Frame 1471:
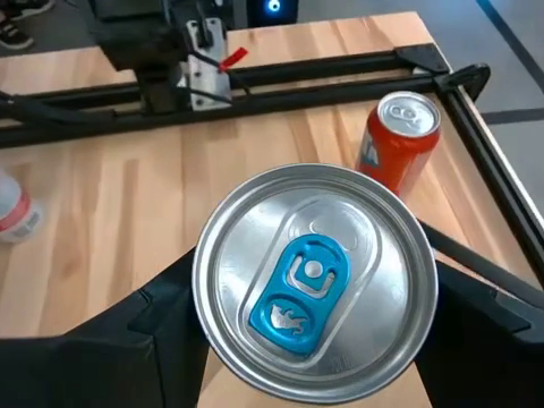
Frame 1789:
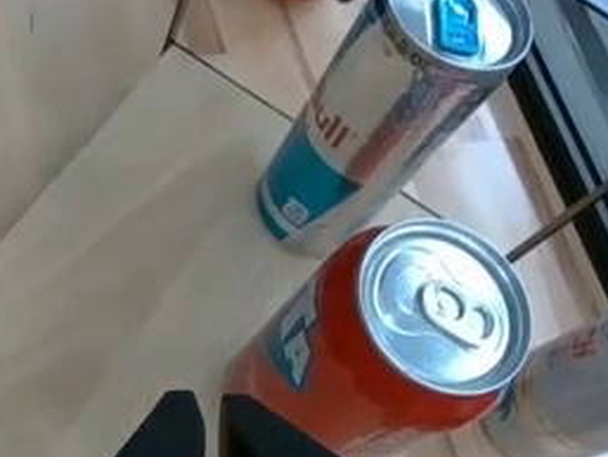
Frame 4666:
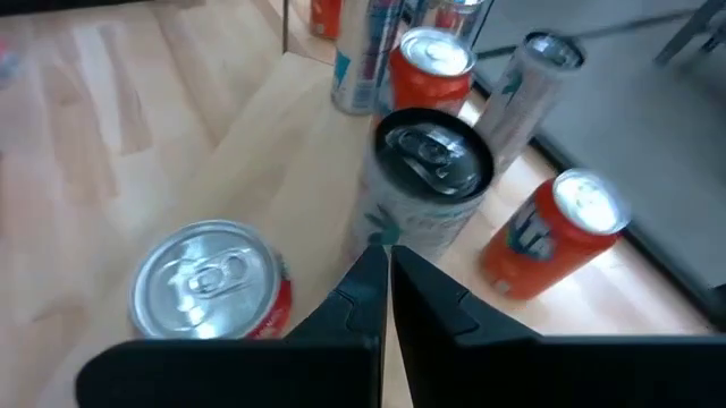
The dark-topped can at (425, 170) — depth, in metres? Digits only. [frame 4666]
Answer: 0.151
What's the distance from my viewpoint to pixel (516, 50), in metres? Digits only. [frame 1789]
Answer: 0.276
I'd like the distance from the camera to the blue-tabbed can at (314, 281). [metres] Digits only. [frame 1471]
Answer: 0.078
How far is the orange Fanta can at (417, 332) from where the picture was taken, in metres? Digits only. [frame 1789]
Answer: 0.225
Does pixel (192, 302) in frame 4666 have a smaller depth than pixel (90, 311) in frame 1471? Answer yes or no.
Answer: yes
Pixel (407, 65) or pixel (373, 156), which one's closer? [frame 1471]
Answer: pixel (373, 156)
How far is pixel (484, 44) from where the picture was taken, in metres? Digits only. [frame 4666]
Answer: 2.225
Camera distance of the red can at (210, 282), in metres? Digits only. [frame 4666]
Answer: 0.143
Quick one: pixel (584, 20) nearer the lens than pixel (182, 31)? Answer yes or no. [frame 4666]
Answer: no
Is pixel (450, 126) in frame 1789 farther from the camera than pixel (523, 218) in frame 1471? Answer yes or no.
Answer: no
